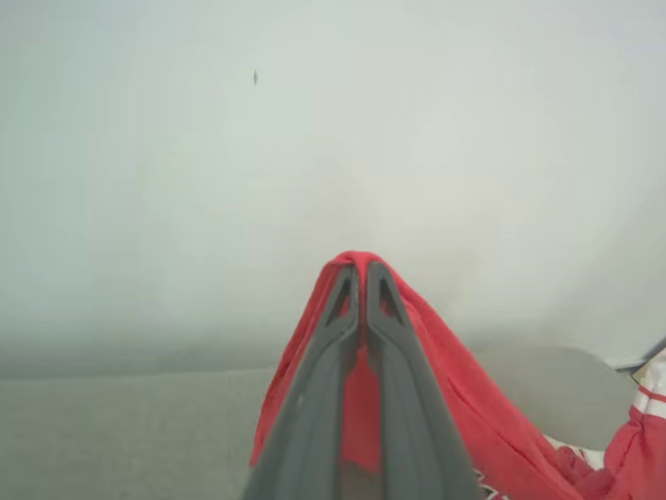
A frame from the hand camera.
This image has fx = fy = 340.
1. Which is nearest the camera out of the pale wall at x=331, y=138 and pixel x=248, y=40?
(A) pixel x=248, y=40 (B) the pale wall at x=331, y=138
A
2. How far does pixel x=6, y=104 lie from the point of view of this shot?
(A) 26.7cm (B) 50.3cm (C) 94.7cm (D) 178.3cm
A
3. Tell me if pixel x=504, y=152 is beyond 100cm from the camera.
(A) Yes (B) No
B
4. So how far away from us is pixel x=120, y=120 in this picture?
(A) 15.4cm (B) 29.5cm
B
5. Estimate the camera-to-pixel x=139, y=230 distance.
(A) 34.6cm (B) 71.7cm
A
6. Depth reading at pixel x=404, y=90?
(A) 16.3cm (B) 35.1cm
B
